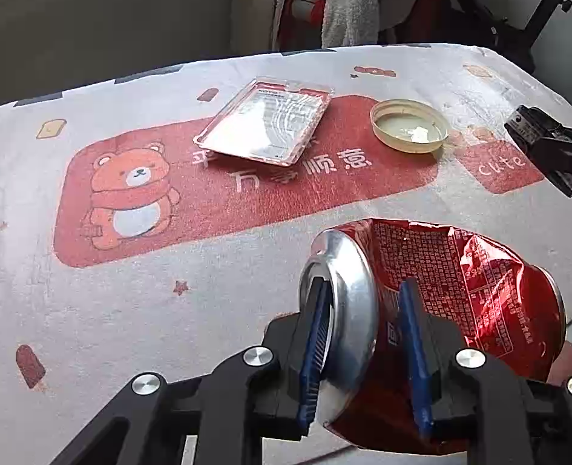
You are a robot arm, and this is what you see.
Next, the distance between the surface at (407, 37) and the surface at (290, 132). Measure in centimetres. Around 103.4 cm, point to point.
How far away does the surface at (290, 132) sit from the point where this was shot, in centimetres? Somewhere near 36.6 cm.
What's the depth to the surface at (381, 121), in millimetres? 389 mm from the camera.
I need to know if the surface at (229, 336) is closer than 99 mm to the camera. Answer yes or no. No.
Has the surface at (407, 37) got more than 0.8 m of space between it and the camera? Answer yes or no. Yes.
